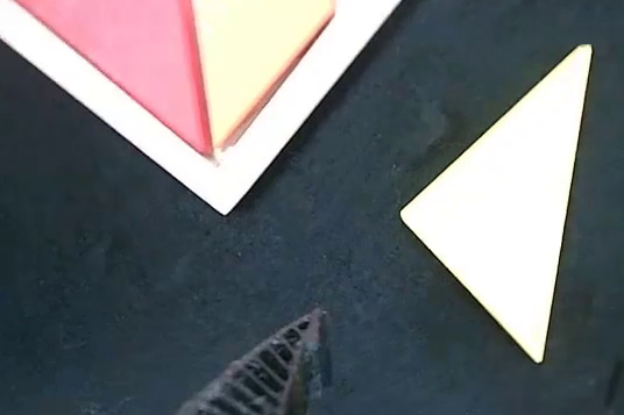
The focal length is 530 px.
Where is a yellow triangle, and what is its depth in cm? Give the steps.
Pixel: (490, 215)
Endpoints: (432, 183), (567, 204)
Span in pixels = √((567 - 432)² + (204 - 183)²) = 137 px
Actual span ≈ 4.4 cm
Depth = focal length · actual span / span in pixels = 530 · 4.4 / 137 = 17.0 cm
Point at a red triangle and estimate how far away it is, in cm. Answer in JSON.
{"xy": [135, 34], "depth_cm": 13.8}
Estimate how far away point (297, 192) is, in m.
0.16
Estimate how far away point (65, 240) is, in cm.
16.6
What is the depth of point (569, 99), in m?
0.16
